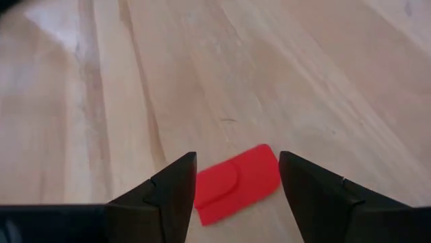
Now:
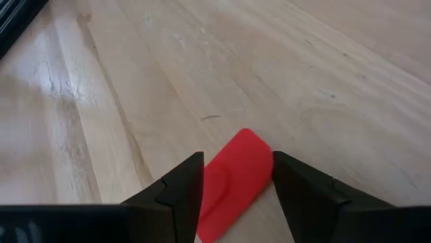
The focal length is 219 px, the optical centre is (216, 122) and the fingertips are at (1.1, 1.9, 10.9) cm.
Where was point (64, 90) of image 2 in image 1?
[90, 53]
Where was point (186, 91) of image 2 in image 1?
[212, 93]
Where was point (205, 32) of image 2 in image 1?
[240, 46]
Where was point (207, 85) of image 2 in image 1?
[232, 94]
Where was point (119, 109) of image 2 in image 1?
[144, 89]
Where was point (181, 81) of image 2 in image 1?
[210, 84]
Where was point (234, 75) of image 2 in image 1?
[257, 90]
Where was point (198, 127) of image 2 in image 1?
[216, 126]
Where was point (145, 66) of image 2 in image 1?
[177, 56]
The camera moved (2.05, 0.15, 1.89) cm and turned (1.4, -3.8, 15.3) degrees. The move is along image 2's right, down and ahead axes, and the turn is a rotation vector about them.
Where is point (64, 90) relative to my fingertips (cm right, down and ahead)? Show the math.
In image 1: (90, 53)
Lens distortion: small
With the camera's turn undone = (90, 53) rotated by (-1.4, 3.8, -15.3) degrees = (97, 93)
Parallax in x = 97 − 64 = 33 px
Pixels from centre = 97 − 216 = -119 px
Depth = (focal length × move right − pixels from centre × move ahead) ÷ parallax = (219 × 2.05 − (-119) × 1.89) ÷ 33 = (448.95 − (-224.91)) ÷ 33 = 673.86 ÷ 33 = 20.4 cm
Right of the camera = (x − centre x) × depth ÷ focal length = (64 − 216) × 20.4 ÷ 219 = -14.2 cm
Down from the camera = (y − centre y) × depth ÷ focal length = (90 − 122) × 20.4 ÷ 219 = -3.0 cm
From the fingertips = (right, down, depth) − fingertips = (-14.2, -3.0, 20.4) − (1.1, 1.9, 10.9) = (-15.3, -4.9, 9.5) cm
Between the fingers? no
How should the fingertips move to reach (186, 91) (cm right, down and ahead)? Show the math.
In image 1: (212, 93)
Lens distortion: small
With the camera's turn undone = (212, 93) rotated by (-1.4, 3.8, -15.3) degrees = (220, 99)
Parallax in x = 220 − 186 = 34 px
Pixels from centre = 220 − 216 = 4 px
Depth = (focal length × move right − pixels from centre × move ahead) ÷ parallax = (219 × 2.05 − 4 × 1.89) ÷ 34 = (448.95 − 7.56) ÷ 34 = 441.39 ÷ 34 = 13.0 cm
Right of the camera = (x − centre x) × depth ÷ focal length = (186 − 216) × 13.0 ÷ 219 = -1.8 cm
Down from the camera = (y − centre y) × depth ÷ focal length = (91 − 122) × 13.0 ÷ 219 = -1.8 cm
From the fingertips = (right, down, depth) − fingertips = (-1.8, -1.8, 13.0) − (1.1, 1.9, 10.9) = (-2.9, -3.7, 2.1) cm
Between the fingers? no
